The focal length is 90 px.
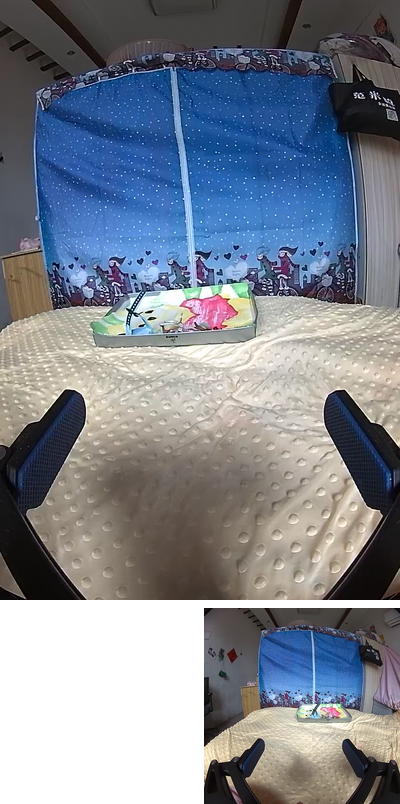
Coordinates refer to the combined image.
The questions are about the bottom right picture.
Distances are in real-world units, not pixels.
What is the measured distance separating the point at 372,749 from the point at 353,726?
0.215 meters

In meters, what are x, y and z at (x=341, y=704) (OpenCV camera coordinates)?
(0.539, -0.032, 1.184)

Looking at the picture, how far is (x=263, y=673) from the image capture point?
3.915ft

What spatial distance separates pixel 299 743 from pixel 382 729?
0.508m

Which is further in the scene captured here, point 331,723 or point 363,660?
point 363,660

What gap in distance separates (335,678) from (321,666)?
24.9 centimetres

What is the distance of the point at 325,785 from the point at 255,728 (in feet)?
1.325

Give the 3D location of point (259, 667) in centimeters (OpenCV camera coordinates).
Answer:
(-63.0, -58.3, 118.3)

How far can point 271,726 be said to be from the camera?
47.6 centimetres

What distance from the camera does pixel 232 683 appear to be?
73.73 inches

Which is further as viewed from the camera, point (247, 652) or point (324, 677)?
point (247, 652)

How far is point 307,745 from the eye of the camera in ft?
1.094

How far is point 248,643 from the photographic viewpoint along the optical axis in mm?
2152

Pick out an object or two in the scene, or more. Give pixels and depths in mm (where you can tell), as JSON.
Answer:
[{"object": "blue dotted fabric wardrobe", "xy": [311, 668], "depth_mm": 1142}, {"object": "shallow metal tray", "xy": [324, 720], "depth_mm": 538}, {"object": "wooden cabinet", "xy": [249, 698], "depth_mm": 1458}, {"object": "blue watch strap", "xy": [314, 711]}, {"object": "cream dotted blanket", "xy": [289, 743], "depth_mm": 336}]

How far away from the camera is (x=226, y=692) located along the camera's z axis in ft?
5.526

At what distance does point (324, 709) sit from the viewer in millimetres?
735

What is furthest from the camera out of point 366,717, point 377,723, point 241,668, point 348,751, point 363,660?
point 241,668

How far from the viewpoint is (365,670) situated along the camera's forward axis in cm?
115.2
